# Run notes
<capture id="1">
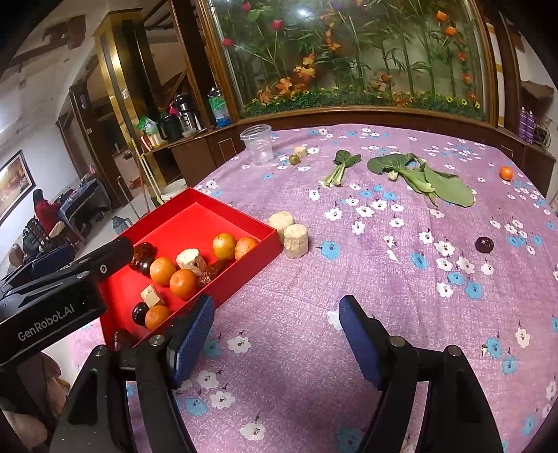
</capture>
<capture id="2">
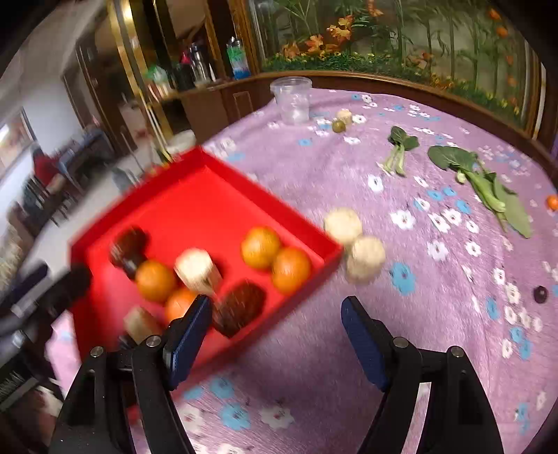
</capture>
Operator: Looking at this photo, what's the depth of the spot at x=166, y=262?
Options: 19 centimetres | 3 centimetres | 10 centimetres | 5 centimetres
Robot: 19 centimetres
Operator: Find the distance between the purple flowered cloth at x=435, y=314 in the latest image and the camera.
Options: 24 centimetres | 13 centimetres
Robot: 13 centimetres
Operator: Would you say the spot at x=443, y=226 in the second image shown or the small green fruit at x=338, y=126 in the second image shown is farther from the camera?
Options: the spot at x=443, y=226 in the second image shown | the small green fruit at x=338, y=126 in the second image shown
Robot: the small green fruit at x=338, y=126 in the second image shown
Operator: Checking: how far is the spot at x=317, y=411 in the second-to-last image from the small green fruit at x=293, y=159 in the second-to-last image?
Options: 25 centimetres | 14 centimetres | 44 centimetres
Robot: 44 centimetres
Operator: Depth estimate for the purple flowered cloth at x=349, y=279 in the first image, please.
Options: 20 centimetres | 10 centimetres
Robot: 20 centimetres
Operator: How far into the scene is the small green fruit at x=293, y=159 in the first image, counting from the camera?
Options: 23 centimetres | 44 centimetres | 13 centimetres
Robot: 44 centimetres
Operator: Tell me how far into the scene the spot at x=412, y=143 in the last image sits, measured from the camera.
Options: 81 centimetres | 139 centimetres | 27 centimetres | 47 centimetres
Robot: 27 centimetres
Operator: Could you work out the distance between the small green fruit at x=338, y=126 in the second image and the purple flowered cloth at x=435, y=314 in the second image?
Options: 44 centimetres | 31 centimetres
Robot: 31 centimetres
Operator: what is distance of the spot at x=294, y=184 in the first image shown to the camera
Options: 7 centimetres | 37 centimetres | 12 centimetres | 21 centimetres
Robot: 37 centimetres
